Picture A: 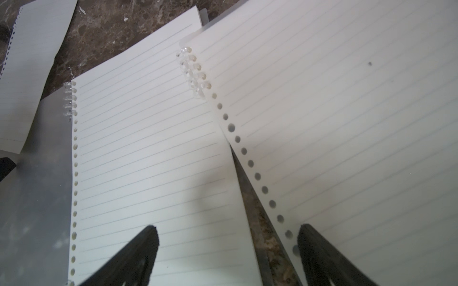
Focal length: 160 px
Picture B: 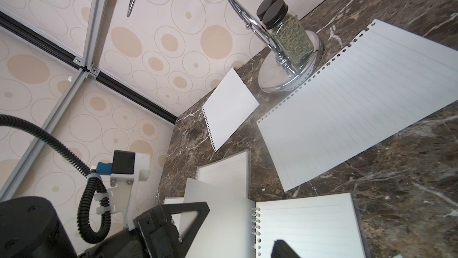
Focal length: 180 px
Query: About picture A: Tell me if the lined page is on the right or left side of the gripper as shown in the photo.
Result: left
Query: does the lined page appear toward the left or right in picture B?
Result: right
